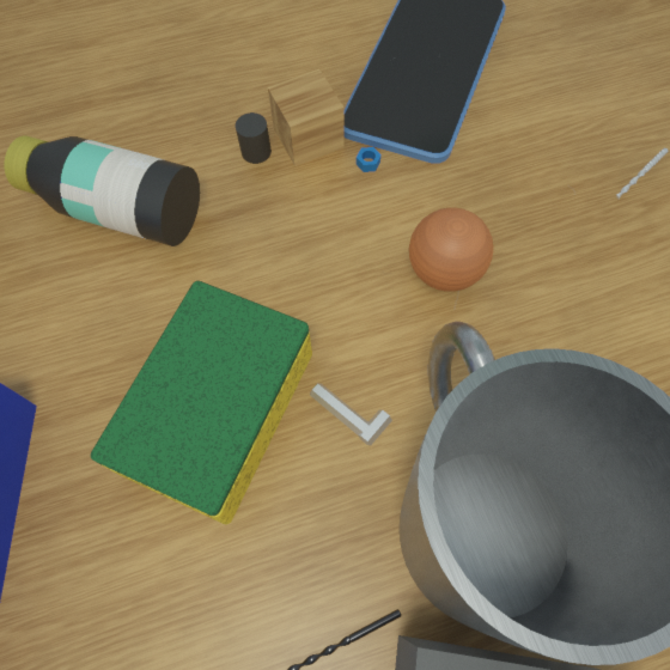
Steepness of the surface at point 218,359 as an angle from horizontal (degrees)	0
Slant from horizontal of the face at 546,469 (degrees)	87
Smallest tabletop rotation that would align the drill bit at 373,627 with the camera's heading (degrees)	67
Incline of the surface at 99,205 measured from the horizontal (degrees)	59
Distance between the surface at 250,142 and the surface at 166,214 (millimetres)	71
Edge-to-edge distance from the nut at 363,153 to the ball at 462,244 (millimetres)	57
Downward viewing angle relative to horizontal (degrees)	66
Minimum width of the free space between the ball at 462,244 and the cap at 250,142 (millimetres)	106
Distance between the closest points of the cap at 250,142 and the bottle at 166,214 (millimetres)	36
